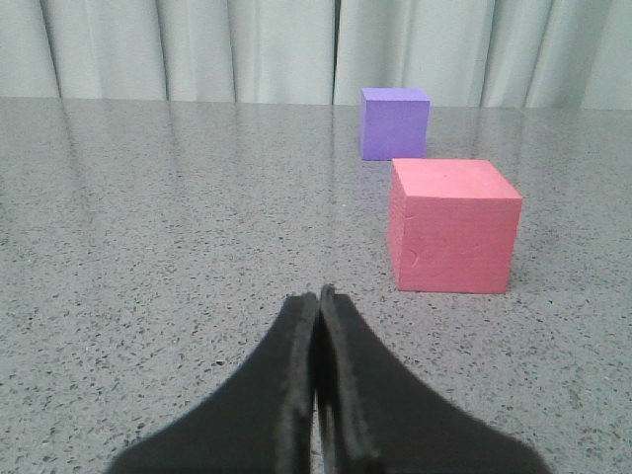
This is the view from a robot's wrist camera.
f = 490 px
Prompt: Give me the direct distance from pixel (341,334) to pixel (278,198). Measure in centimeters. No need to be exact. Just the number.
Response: 30

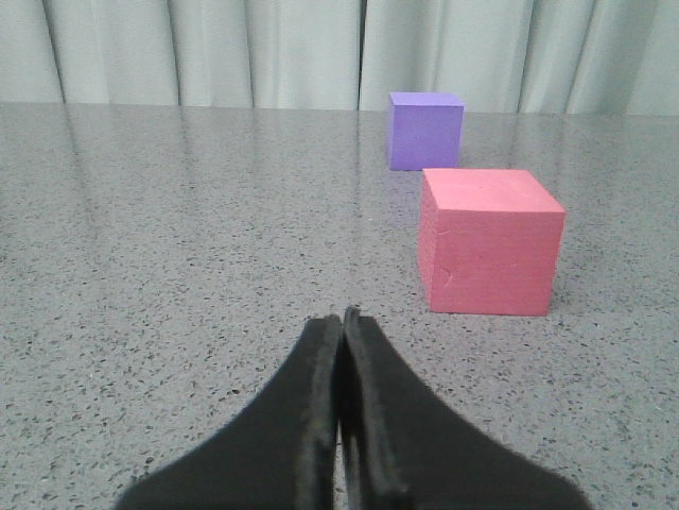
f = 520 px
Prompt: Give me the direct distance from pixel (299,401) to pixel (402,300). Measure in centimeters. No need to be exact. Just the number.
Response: 21

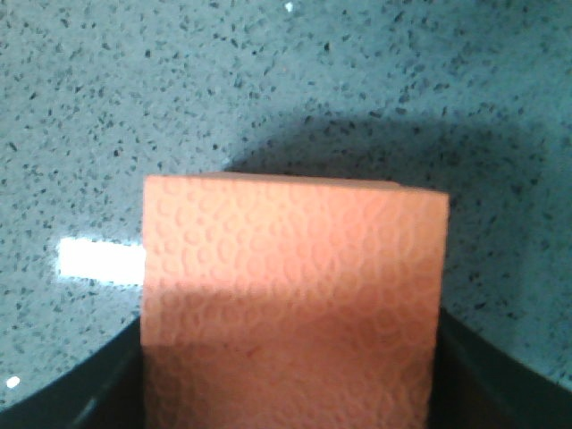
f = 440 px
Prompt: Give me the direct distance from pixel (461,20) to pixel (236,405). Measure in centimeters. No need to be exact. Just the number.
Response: 12

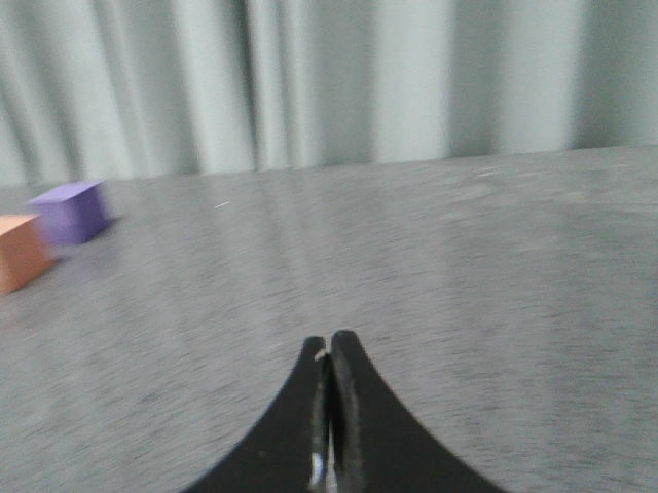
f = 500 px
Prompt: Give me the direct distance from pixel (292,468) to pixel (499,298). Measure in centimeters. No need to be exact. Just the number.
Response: 34

